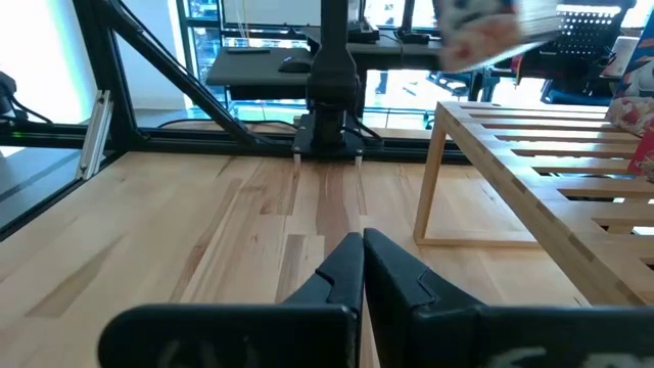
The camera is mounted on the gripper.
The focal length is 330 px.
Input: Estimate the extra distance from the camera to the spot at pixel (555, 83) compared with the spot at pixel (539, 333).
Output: By about 2167 mm.
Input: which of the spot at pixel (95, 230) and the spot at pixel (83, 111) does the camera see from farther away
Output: The spot at pixel (83, 111), I'd say.
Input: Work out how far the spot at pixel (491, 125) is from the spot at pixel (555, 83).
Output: Close to 2439 mm.
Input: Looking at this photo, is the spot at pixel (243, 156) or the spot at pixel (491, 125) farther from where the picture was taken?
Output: The spot at pixel (243, 156), it's more distant.
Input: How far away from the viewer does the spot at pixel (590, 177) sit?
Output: I'd say 190 mm.
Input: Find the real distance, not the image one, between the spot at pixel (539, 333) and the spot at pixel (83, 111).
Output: ~3492 mm
